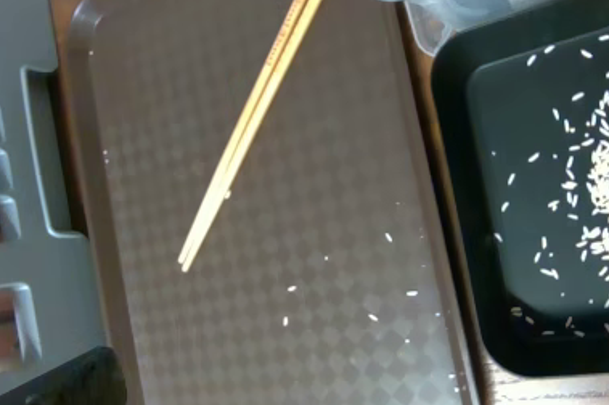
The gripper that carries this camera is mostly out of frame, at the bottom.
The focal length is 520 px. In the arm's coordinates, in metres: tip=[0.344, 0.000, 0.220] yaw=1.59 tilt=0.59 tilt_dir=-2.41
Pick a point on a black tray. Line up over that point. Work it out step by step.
Black tray: pixel (484, 85)
Going straight down, the gripper lands at: (534, 268)
Offset right in the image ≈ -0.028 m
Offset up in the image ≈ 0.109 m
Image right, in the arm's axes = (cos(yaw), sin(yaw)) = (cos(1.59), sin(1.59)) = (-0.019, 1.000)
Image up, in the arm's axes = (-sin(yaw), cos(yaw)) = (-1.000, -0.019)
Move = offset right × image right + offset up × image up = -0.028 × (-0.019, 1.000) + 0.109 × (-1.000, -0.019) = (-0.108, -0.030) m
Target = tip + move = (0.344, 0.000) + (-0.108, -0.030) = (0.236, -0.030) m
Length of the move = √((-0.108)² + (-0.030)²) = 0.112 m
Lined up already (within 0.02 m)? 0.112 ≥ 0.02, so no
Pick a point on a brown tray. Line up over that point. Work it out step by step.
Brown tray: pixel (335, 392)
Going straight down, the gripper lands at: (534, 268)
Offset right in the image ≈ -0.132 m
Offset up in the image ≈ -0.091 m
Image right, in the arm's axes = (cos(yaw), sin(yaw)) = (cos(1.59), sin(1.59)) = (-0.019, 1.000)
Image up, in the arm's axes = (-sin(yaw), cos(yaw)) = (-1.000, -0.019)
Move = offset right × image right + offset up × image up = -0.132 × (-0.019, 1.000) + (-0.091) × (-1.000, -0.019) = (0.094, -0.130) m
Target = tip + move = (0.344, 0.000) + (0.094, -0.130) = (0.438, -0.130) m
Length of the move = √(0.094² + (-0.130)²) = 0.160 m
Lined up already (within 0.02 m)? 0.160 ≥ 0.02, so no
